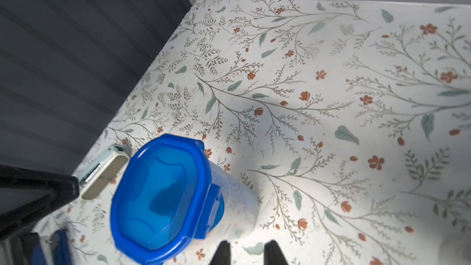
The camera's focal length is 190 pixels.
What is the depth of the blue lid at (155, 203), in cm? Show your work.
Physical size ≈ 8.3 cm
Edges: (111, 232), (210, 168)
Size in the image = √((210 − 111)² + (232 − 168)²) = 118 px
Depth = focal length × physical size ÷ size in the image = 190 × 8.3 ÷ 118 = 13.4 cm
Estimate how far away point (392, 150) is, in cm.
22.6
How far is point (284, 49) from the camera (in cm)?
34.0
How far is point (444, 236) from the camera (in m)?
0.18
